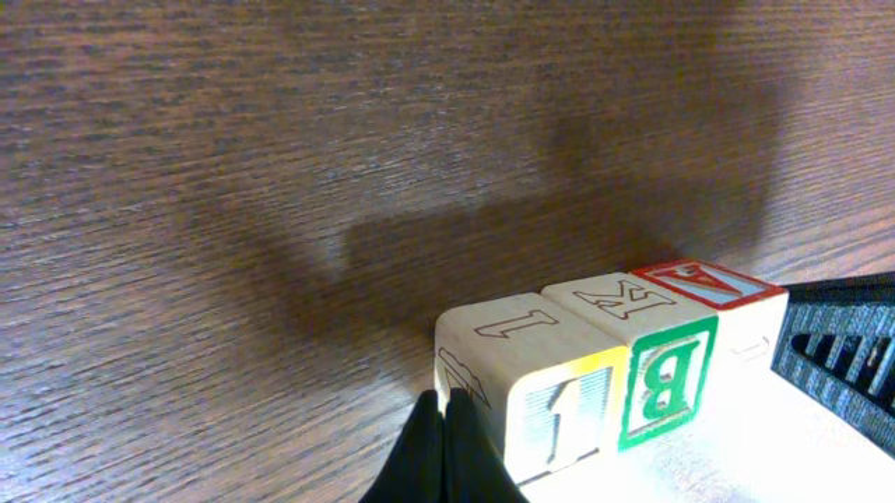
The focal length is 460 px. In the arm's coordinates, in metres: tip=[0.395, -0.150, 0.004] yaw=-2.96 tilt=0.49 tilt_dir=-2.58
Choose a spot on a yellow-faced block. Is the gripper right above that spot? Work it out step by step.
Yellow-faced block: pixel (561, 405)
Spot straight below the gripper: (416, 376)
Offset right in the picture ≈ 0.018 m
Offset up in the picture ≈ 0.006 m, after correcting for the viewing angle (in raw pixels, the point is below the landing spot)
Picture right, in the arm's axes = (cos(yaw), sin(yaw)) = (cos(-2.96), sin(-2.96)) = (-0.984, -0.181)
Picture up, in the arm's axes = (-sin(yaw), cos(yaw)) = (0.181, -0.984)
Move = offset right · picture right + offset up · picture up = 0.018 · (-0.984, -0.181) + 0.006 · (0.181, -0.984) = (-0.017, -0.009) m
Target = tip + move = (0.395, -0.150) + (-0.017, -0.009) = (0.378, -0.159) m
Length of the move = √((-0.017)² + (-0.009)²) = 0.019 m
Lined up (within 0.02 m)? 0.019 < 0.02, so yes
